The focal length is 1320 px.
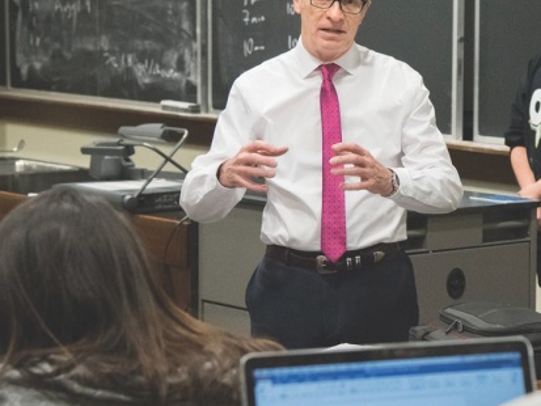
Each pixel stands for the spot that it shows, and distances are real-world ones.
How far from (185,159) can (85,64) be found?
0.92 meters

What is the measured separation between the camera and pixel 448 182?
3.12m

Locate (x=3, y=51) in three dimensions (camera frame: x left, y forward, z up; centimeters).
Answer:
(151, 753, 85)

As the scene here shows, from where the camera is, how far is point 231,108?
10.5ft

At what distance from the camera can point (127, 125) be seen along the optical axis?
665 cm

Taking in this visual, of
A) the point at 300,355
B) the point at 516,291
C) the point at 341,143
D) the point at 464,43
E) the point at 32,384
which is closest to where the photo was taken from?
the point at 300,355

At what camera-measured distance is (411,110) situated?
319 cm

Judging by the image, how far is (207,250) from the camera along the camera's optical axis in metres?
4.24

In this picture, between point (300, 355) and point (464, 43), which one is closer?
point (300, 355)

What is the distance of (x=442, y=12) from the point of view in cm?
505

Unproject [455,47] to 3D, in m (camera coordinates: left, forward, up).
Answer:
(-0.71, 5.02, 0.59)

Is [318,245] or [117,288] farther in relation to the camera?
[318,245]

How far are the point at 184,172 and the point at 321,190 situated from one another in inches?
72.2

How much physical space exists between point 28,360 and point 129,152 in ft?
11.5

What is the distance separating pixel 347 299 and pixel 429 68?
2.22 metres

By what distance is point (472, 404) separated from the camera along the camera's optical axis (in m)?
1.26

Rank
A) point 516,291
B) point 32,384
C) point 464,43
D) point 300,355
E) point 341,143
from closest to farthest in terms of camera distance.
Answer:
1. point 300,355
2. point 32,384
3. point 341,143
4. point 516,291
5. point 464,43

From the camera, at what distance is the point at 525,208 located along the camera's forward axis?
4132 mm

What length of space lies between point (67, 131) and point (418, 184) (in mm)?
4429

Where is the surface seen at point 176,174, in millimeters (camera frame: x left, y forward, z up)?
(363, 5107, 109)

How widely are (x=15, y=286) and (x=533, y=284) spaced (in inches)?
114

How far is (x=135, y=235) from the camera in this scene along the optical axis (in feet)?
5.29

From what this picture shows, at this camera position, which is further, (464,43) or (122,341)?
(464,43)
